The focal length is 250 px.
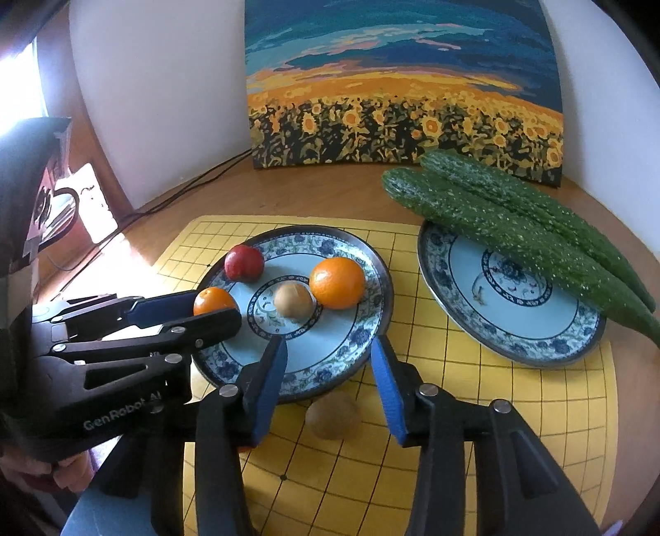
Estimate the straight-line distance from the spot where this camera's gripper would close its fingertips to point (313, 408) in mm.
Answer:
34

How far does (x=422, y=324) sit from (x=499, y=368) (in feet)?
0.20

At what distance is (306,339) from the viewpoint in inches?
6.17

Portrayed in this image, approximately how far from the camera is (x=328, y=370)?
0.14 m

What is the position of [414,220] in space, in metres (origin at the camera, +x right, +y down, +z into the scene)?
(0.081, -0.055, 0.232)

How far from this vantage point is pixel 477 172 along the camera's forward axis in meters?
0.18

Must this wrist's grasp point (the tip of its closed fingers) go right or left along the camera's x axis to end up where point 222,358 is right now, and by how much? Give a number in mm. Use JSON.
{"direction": "left", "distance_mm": 72}

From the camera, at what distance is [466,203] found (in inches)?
6.10

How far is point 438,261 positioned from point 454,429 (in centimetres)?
13.8

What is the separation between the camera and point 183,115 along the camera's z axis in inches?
13.59

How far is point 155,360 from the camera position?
75 mm

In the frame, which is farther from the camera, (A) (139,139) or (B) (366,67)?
(A) (139,139)

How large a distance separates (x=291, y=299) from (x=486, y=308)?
0.13m

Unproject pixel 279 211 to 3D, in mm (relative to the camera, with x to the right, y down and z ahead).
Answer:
(-58, -75, 280)

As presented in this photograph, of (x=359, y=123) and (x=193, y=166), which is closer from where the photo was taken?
(x=359, y=123)

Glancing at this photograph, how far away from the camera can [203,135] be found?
0.39 meters

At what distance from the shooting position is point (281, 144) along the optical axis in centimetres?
34.8

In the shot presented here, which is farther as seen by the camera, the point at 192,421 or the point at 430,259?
the point at 430,259

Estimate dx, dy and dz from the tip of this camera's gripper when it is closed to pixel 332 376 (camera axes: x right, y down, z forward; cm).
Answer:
(0.0, 1.8, 0.2)

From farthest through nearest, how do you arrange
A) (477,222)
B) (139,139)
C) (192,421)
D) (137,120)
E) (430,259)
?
(139,139), (137,120), (430,259), (477,222), (192,421)

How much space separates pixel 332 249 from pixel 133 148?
465mm

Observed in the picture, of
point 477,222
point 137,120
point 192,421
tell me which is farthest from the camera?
point 137,120

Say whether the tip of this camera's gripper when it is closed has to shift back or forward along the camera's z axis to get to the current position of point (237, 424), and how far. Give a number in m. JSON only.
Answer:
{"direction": "back", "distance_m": 0.065}

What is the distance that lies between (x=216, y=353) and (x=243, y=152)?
39.2 centimetres

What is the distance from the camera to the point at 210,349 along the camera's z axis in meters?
0.16

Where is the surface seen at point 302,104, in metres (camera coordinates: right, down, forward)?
(-0.040, -0.252, 0.307)

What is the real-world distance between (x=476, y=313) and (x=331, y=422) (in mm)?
112
